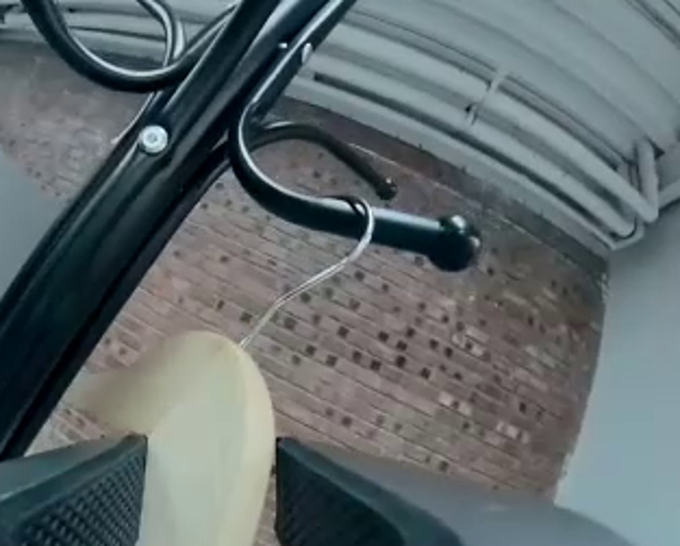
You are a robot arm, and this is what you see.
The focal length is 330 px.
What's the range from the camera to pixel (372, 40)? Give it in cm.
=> 118.2 centimeters
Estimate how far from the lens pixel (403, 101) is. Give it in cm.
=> 136.7 centimeters
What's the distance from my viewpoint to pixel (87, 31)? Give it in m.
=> 1.172 meters
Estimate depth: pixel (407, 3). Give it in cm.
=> 131.1 centimeters
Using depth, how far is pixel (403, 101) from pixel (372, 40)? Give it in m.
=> 0.283 meters
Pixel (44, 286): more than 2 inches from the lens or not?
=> yes
